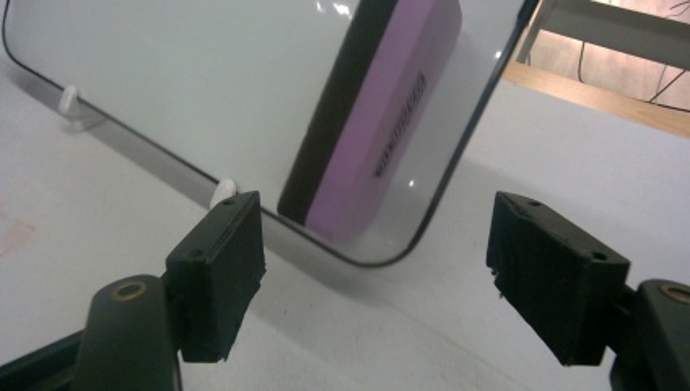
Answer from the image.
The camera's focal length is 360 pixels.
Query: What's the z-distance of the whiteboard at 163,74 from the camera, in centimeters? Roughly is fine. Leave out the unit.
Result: 23
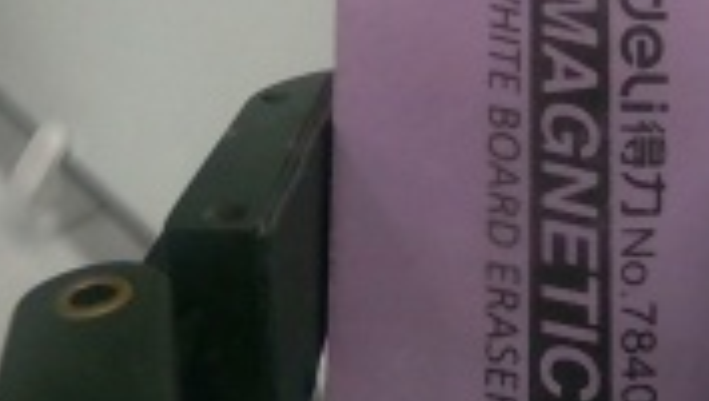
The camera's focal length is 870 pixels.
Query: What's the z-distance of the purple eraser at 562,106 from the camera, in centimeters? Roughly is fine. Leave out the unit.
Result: 8
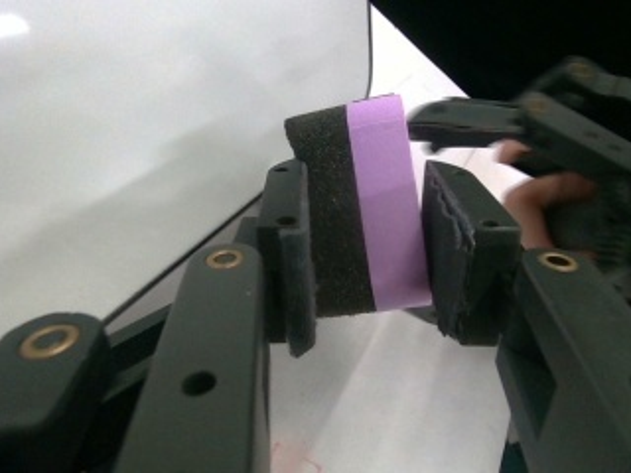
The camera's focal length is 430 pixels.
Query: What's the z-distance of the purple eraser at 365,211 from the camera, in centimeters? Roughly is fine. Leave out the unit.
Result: 12
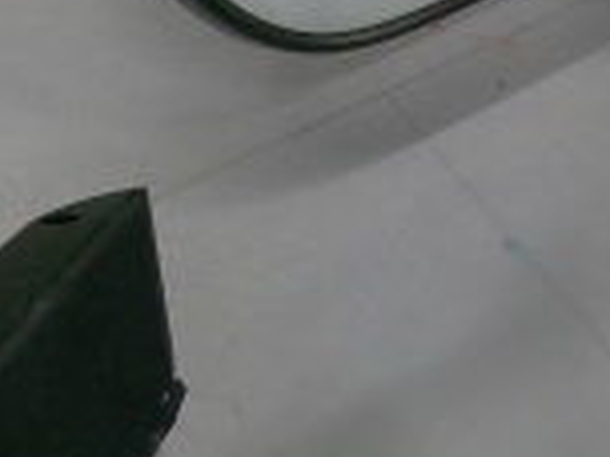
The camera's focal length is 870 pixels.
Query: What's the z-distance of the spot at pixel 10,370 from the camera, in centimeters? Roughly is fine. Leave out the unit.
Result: 7
